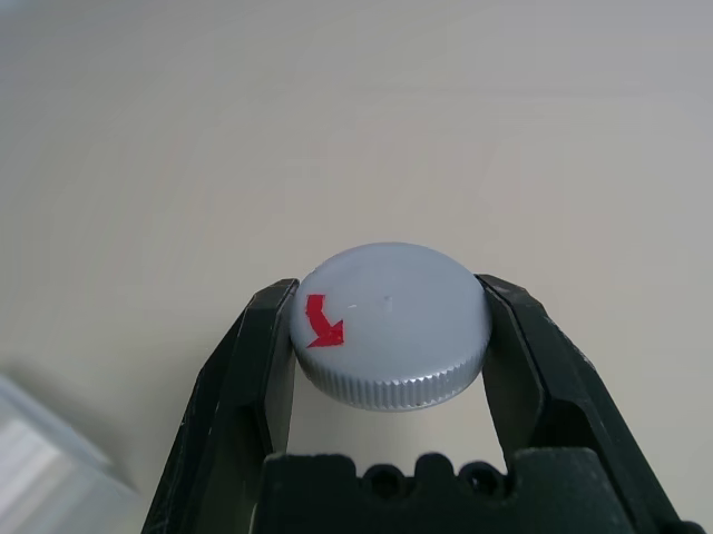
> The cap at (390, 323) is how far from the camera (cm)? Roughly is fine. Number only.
10
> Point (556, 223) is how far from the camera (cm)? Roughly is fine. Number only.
27
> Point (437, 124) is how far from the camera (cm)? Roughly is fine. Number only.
36
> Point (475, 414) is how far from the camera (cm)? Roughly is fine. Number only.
20
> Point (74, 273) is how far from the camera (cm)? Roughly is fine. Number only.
29
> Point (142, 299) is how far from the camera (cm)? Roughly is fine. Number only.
27
